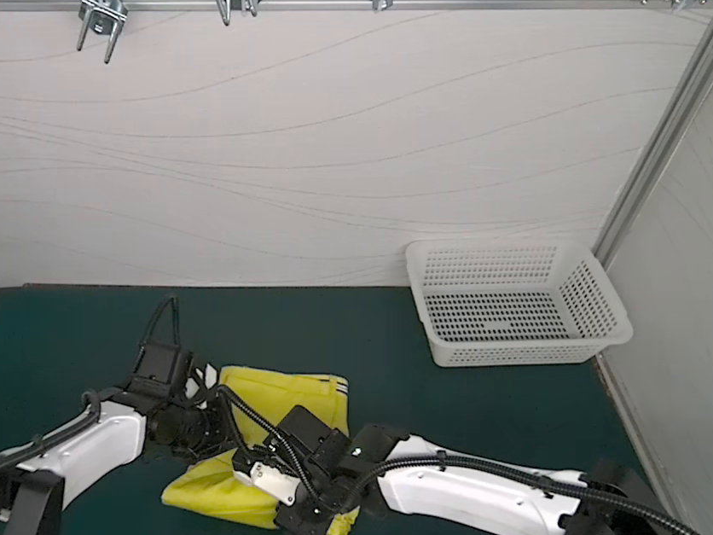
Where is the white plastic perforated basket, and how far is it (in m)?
(536, 301), 1.220 m
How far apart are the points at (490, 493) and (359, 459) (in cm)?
13.9
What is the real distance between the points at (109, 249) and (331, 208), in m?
0.422
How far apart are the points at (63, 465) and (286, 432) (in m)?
0.245
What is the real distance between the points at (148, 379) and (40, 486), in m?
0.279
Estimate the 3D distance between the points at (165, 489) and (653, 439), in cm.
83.2
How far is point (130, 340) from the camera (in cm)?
77.5
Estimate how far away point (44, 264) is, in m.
1.217
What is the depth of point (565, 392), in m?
1.095
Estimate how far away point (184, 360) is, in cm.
79.1
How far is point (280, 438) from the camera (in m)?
0.677
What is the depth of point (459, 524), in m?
0.578
